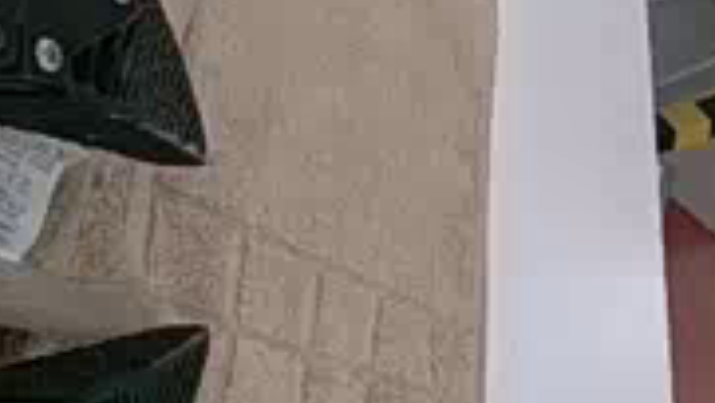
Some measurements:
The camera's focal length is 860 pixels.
Which of pixel (487, 96) and pixel (250, 365) is at the greater distance from the camera? Answer: Pixel (487, 96)
What's the distance to pixel (235, 337) from the camera position in centimetres? Answer: Approximately 26 cm
Pixel (713, 298) is it farther from camera than pixel (507, 314)? Reply YES or NO. Answer: YES
In this picture, how far from the camera is pixel (610, 329) in centimetres? Answer: Approximately 43 cm
Please report the distance between the lens and pixel (503, 258). Answer in centimetres. Answer: Approximately 38 cm
